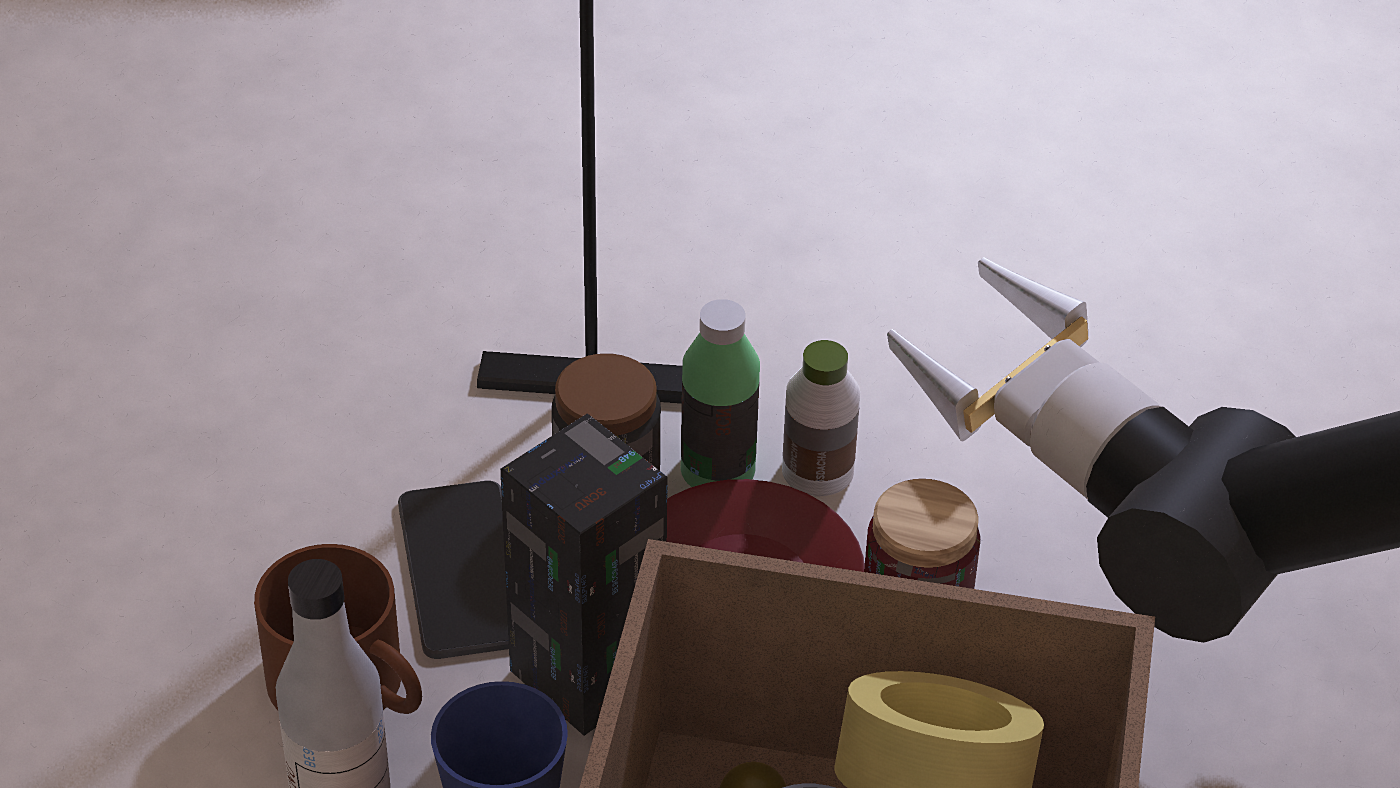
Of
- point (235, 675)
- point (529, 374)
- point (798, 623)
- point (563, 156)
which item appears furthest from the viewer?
point (563, 156)

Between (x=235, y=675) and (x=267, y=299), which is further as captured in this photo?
(x=267, y=299)

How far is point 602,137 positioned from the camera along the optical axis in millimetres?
2192

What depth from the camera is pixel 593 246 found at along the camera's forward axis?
190.1cm

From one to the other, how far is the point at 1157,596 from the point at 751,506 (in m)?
0.326

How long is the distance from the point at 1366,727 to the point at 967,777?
0.365 meters

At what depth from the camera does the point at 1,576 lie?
1860 millimetres

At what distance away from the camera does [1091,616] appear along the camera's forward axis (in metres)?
1.627

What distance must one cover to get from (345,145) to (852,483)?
520 mm

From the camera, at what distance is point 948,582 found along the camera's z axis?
1748 millimetres

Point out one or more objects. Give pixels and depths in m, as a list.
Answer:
- bottle [719,398]: 1.857 m
- box [575,559]: 1.660 m

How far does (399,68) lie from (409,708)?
68.2cm

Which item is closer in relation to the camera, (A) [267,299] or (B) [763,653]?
(B) [763,653]

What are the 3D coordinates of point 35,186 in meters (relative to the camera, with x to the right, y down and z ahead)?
(-0.506, -0.158, 2.140)

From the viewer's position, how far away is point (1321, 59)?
2.278 m

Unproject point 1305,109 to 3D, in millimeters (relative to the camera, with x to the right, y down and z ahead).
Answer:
(481, -226, 2232)

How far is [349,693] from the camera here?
159.8 cm

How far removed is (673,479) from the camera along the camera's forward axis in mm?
1933
